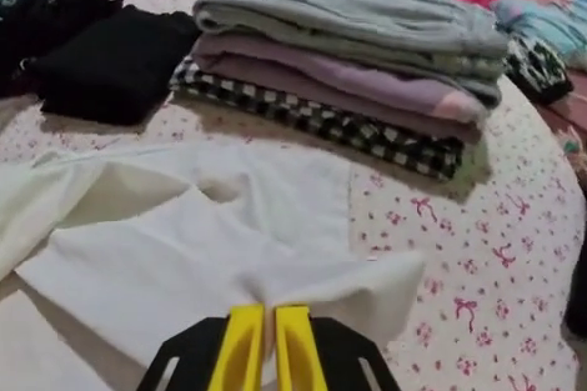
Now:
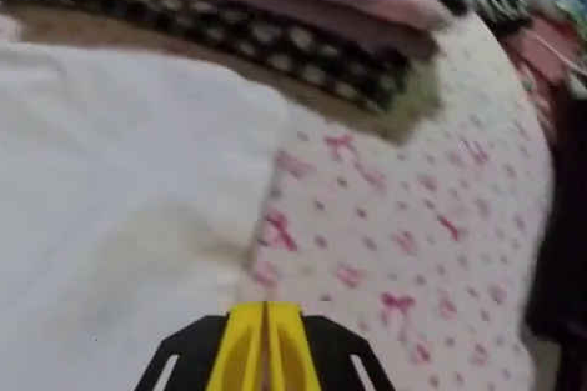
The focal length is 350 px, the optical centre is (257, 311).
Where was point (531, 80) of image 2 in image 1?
[575, 138]
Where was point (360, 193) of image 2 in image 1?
[437, 235]
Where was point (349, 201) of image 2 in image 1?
[429, 240]
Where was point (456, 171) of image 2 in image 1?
[504, 219]
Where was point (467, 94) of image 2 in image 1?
[511, 161]
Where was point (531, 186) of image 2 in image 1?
[567, 225]
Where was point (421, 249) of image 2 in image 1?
[481, 271]
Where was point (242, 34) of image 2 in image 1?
[352, 132]
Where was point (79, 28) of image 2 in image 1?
[240, 123]
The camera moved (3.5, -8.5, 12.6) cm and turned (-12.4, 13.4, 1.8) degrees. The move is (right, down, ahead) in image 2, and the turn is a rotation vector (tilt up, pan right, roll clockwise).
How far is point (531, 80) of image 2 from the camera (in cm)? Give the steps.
Same point in image 1: (575, 138)
Lens distortion: too large to triangulate
Depth by eye ≈ 52.9 cm
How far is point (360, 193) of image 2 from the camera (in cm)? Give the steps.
Same point in image 1: (437, 235)
Lens distortion: too large to triangulate
Depth by eye ≈ 26.0 cm
